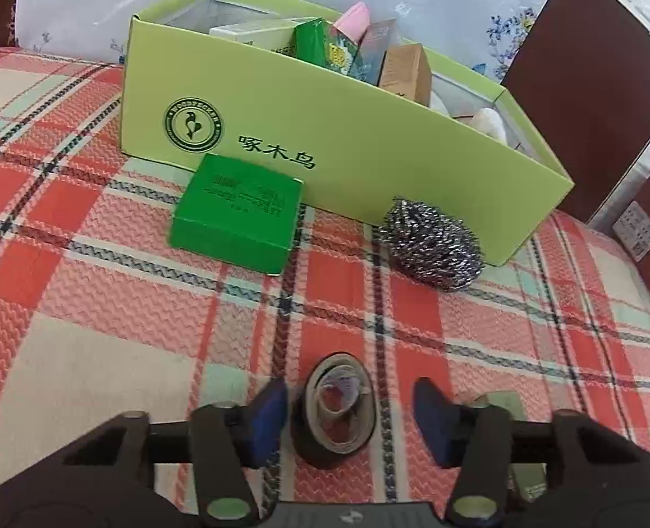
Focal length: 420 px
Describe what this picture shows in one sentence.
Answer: An open gripper is positioned around a roll of tape on a red plaid cloth, with a green box, a metal scourer and an open lime-green box of small items beyond it.
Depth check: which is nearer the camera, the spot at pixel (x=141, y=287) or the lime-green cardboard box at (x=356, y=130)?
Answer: The spot at pixel (x=141, y=287) is nearer the lens.
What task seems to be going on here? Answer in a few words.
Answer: Picking up small items, perhaps to box them
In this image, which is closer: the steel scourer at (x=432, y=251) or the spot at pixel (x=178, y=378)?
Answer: The spot at pixel (x=178, y=378), it seems.
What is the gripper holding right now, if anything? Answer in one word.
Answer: Nothing
